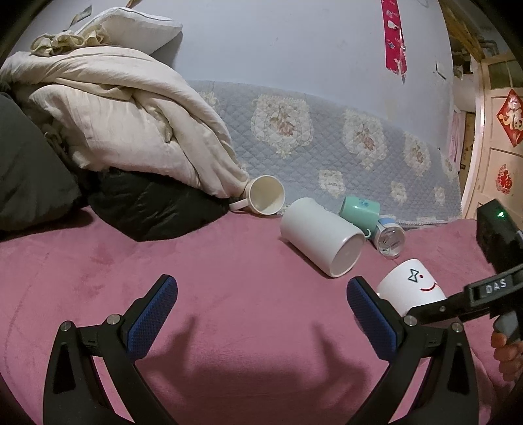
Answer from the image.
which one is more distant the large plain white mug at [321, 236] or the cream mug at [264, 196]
the cream mug
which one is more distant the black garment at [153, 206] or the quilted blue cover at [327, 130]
the quilted blue cover
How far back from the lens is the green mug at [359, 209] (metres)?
approximately 0.430 m
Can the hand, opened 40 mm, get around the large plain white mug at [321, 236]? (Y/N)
N
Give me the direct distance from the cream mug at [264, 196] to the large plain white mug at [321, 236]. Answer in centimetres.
approximately 20.5 cm
